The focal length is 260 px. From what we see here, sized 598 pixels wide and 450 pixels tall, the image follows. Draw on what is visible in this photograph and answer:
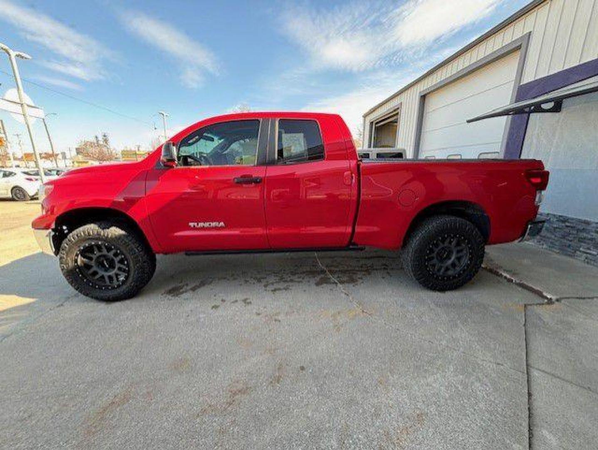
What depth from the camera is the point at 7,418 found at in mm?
1587

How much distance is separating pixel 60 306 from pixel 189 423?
2.36 m

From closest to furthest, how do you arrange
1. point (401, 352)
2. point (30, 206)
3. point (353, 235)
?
point (401, 352) → point (353, 235) → point (30, 206)

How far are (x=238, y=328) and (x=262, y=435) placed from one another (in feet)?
3.40

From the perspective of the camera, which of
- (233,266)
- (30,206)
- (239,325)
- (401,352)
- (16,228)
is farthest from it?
(30,206)

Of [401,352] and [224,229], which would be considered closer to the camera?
[401,352]

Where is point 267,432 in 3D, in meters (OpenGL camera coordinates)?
(-0.18, -1.18, -1.49)

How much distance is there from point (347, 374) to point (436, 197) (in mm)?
2004

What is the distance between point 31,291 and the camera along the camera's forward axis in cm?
319

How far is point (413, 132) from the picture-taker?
8758 millimetres

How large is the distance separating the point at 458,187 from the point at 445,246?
0.67 m

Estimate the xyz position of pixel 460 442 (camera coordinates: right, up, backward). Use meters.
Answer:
(0.87, -1.18, -1.42)

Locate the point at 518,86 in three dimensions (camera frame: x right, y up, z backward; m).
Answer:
(4.16, 2.61, -4.95)

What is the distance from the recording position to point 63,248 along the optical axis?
272cm

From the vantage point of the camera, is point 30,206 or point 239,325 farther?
point 30,206

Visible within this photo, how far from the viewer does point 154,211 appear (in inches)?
107

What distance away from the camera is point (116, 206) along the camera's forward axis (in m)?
2.68

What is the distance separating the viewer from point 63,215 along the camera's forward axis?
274cm

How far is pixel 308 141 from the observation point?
2.87m

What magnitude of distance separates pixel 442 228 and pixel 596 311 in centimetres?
170

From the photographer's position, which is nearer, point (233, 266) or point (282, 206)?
point (282, 206)

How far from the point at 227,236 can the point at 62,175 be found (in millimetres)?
1855

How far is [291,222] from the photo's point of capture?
9.34ft
